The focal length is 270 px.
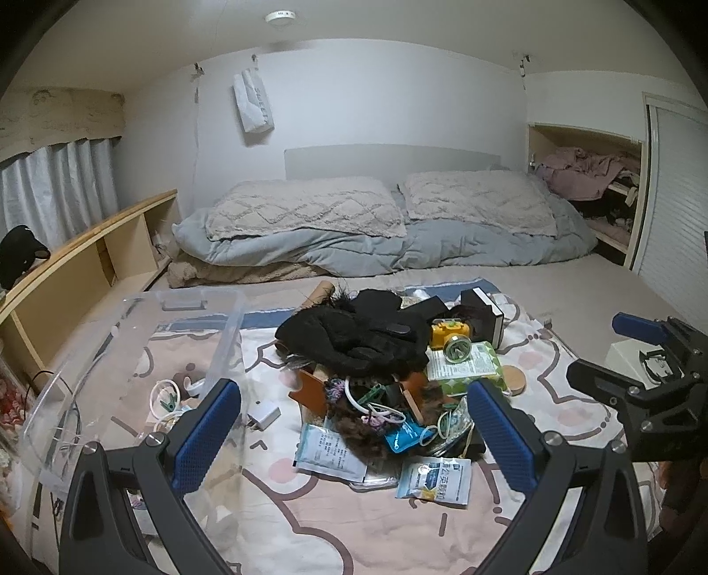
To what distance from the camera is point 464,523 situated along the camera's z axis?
0.239m

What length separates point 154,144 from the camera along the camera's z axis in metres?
0.922

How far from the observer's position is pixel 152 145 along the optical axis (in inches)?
35.77

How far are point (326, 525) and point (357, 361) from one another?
0.763ft

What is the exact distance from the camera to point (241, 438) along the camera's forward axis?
14.12 inches

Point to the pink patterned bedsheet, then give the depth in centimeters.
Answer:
(310,522), 26.2 centimeters

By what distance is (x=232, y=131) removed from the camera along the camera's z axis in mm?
1019

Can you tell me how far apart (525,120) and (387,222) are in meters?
1.071

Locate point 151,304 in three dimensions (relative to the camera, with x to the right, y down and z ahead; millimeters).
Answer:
(-364, 2, 399)

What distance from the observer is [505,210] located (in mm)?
851

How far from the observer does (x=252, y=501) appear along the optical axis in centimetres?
28.2

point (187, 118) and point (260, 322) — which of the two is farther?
point (187, 118)

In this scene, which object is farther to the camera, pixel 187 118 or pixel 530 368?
pixel 187 118

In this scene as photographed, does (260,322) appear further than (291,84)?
No

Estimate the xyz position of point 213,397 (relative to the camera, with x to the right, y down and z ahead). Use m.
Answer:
(-0.053, 0.036, 0.090)

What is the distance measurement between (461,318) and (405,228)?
17.37 inches

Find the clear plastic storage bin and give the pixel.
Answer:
[133, 336]

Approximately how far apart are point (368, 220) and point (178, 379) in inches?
27.74

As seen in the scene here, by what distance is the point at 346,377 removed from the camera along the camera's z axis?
369 mm
